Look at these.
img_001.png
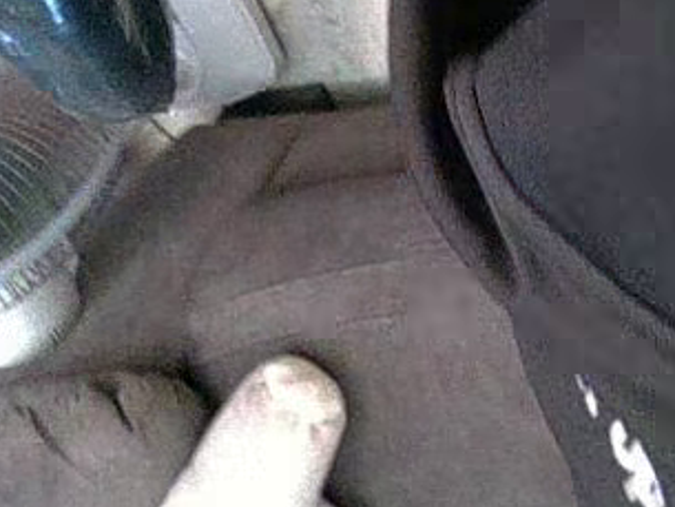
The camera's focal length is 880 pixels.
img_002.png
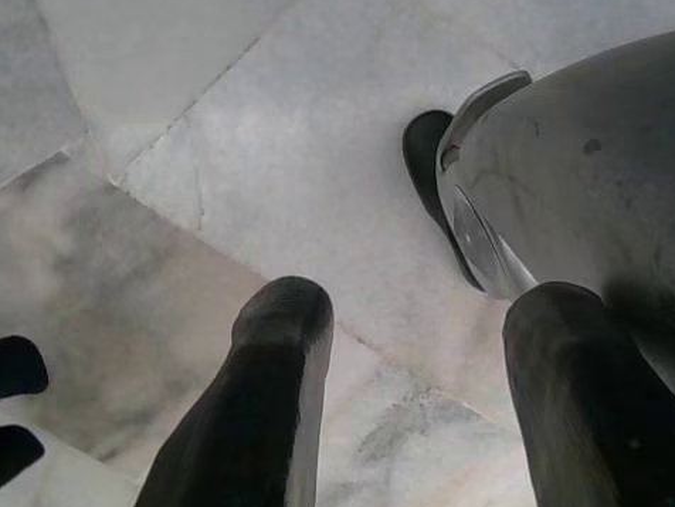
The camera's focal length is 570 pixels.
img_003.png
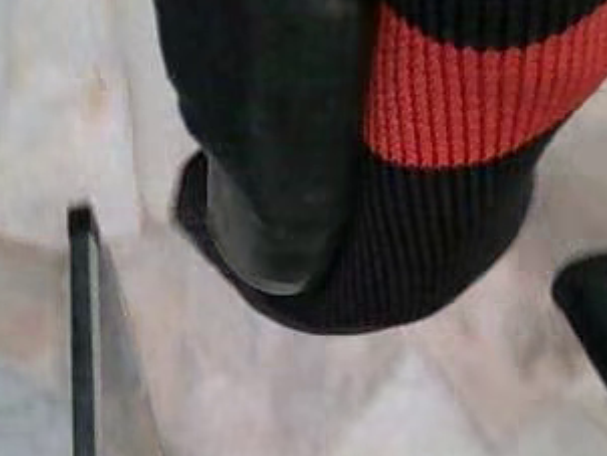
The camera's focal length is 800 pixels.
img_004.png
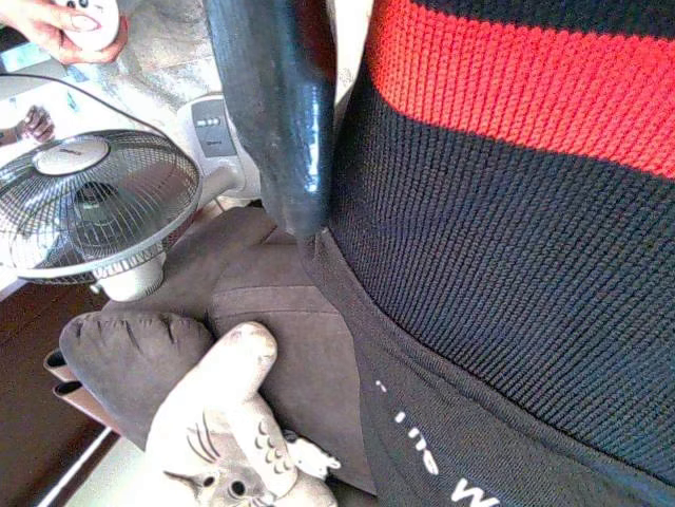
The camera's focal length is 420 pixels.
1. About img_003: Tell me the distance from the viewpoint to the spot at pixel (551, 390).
About 84.8 centimetres.
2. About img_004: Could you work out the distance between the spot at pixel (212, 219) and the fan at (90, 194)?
About 28.3 centimetres.
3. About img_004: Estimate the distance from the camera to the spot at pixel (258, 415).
About 60.7 centimetres.
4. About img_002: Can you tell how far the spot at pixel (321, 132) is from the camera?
About 56.8 centimetres.
